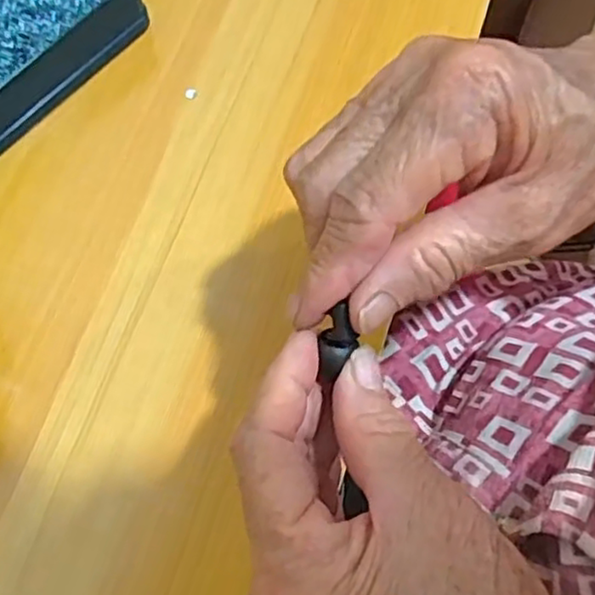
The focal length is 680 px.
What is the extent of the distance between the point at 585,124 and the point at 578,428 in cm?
12.0

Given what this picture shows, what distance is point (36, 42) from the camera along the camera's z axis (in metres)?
0.356

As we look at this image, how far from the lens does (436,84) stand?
0.630 ft

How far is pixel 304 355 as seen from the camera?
0.211m

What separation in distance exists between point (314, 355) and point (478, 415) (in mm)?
124

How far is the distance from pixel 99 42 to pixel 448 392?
0.260 m

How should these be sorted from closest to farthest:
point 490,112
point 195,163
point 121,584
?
1. point 490,112
2. point 121,584
3. point 195,163

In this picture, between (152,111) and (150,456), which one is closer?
(150,456)

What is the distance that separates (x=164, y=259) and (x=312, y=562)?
181mm

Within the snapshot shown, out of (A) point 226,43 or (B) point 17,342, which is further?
(A) point 226,43

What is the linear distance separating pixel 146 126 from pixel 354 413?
21.1 cm

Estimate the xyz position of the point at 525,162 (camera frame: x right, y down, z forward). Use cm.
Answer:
(6.4, -3.8, 20.3)

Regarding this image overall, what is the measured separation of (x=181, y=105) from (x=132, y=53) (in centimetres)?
4.8

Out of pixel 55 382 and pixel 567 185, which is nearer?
pixel 567 185

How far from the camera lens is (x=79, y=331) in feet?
0.989

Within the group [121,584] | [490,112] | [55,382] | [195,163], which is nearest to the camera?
[490,112]

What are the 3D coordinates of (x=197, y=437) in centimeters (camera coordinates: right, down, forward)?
(-4.3, 6.0, 28.3)

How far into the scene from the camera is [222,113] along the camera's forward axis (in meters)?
0.355

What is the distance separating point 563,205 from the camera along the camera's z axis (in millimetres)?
207

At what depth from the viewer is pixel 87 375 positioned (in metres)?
0.290

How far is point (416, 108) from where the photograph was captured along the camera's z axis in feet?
0.639

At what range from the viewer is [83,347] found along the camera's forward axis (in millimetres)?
297

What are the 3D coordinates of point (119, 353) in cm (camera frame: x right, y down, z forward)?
(-7.9, 2.5, 29.5)
